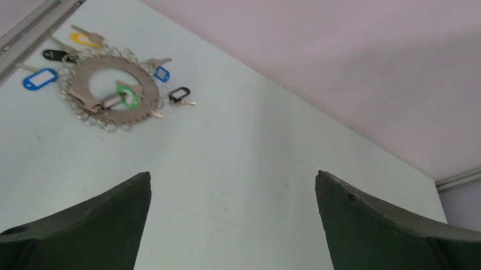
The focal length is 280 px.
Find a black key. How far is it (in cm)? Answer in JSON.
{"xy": [57, 54], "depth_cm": 42.5}
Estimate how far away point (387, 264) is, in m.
0.080
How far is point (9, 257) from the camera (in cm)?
5.6
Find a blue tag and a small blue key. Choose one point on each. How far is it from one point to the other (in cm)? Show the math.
Blue tag: pixel (40, 78), depth ≈ 39.7 cm
Small blue key: pixel (162, 74), depth ≈ 51.7 cm
Difference in the image plane ≈ 14.9 cm
Depth difference = 51.7 - 39.7 = 12.0 cm
Straight-line distance = √(difference in the image plane² + depth difference²) = √(14.9² + 12.0²) = 19.1 cm
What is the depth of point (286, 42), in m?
0.611
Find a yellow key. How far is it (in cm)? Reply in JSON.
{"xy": [80, 37], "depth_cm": 46.1}
